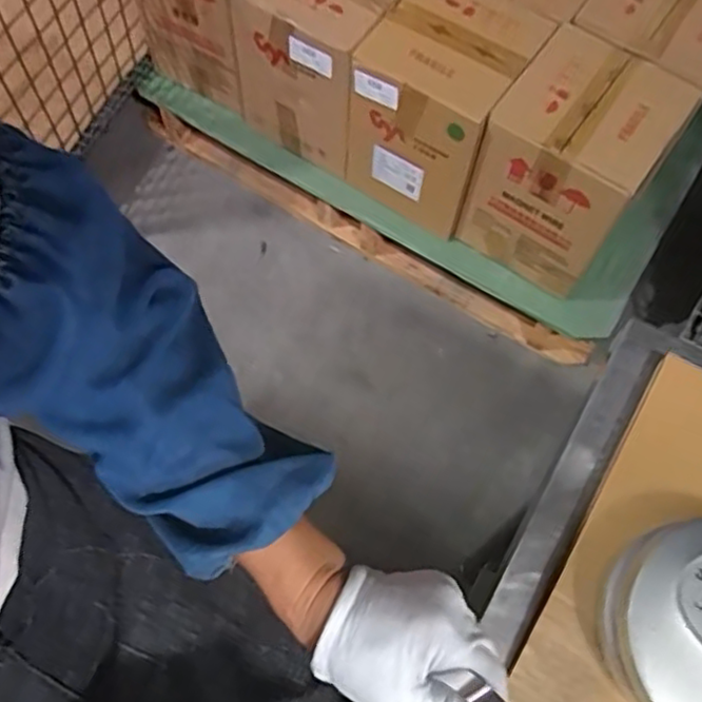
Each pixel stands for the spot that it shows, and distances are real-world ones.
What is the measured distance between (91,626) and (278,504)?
145mm

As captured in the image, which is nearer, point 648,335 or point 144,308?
point 144,308

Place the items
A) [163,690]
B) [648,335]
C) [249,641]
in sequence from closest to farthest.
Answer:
1. [163,690]
2. [249,641]
3. [648,335]

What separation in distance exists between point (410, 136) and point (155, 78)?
540 millimetres

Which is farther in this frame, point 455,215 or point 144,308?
point 455,215

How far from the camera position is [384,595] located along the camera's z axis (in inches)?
13.24

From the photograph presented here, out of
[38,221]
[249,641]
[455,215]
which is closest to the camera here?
[38,221]

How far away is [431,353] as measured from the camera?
123.4cm

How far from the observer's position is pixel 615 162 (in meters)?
0.978

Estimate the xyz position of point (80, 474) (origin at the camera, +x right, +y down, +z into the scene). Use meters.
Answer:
(-0.173, 0.080, 0.429)

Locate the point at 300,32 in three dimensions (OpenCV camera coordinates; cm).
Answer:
(-7.4, -45.2, 106.3)

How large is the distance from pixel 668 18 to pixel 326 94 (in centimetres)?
50.6

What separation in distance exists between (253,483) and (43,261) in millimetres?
142

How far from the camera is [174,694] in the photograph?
38.7 cm

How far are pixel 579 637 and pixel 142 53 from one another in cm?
125.3

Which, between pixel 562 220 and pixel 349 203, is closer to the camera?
pixel 562 220

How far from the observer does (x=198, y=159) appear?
1.394 metres

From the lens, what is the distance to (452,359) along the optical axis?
1229 mm

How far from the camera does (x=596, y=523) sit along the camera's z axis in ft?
1.458

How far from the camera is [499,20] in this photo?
1072mm

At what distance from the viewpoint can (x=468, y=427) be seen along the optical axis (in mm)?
1182

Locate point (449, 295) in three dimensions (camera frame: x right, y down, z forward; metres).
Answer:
(0.179, -0.094, 1.280)

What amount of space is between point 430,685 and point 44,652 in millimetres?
206
